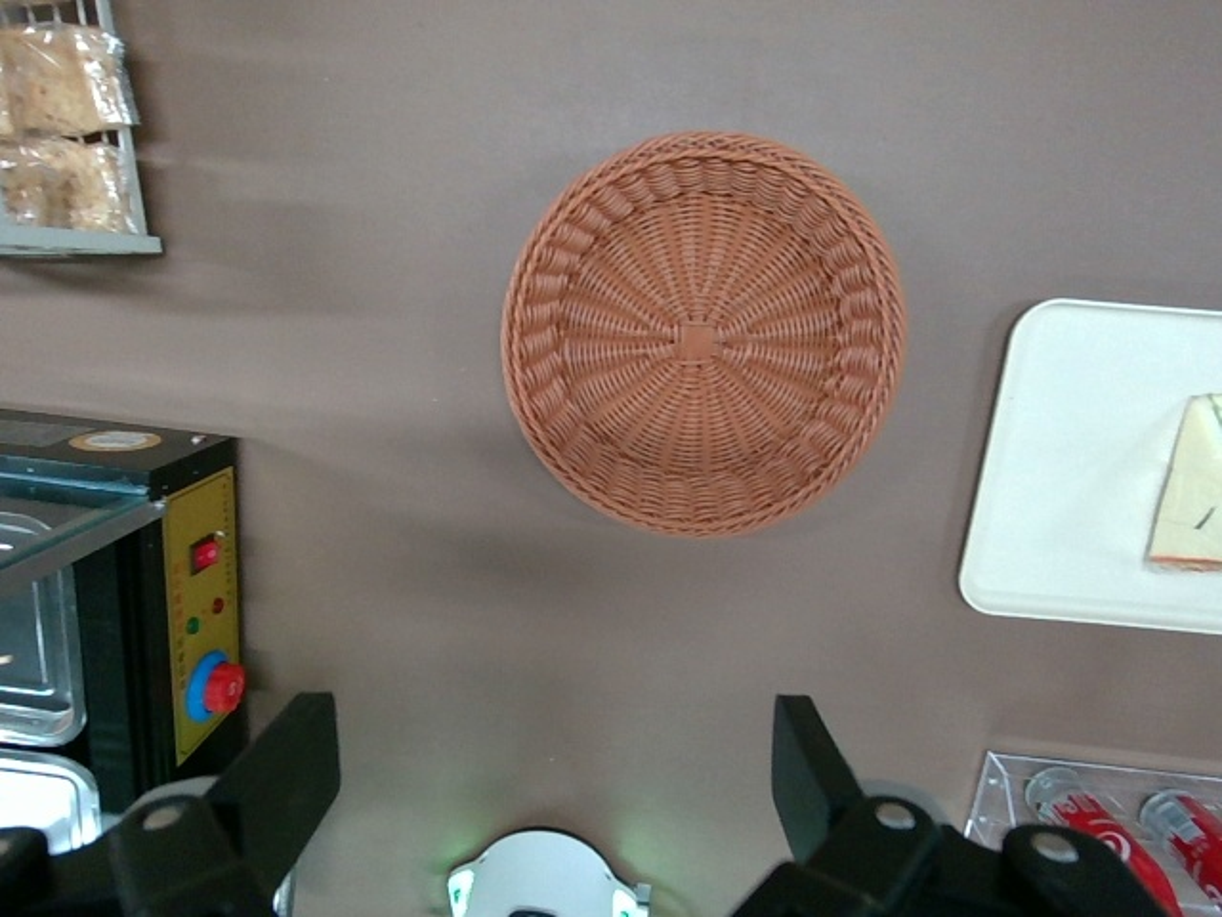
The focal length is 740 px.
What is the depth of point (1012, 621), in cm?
64.4
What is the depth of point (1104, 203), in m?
0.55
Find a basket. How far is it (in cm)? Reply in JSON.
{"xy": [701, 329], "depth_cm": 58.3}
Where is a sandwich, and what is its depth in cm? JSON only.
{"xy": [1188, 488], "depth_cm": 60.2}
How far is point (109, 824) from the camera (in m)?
0.60
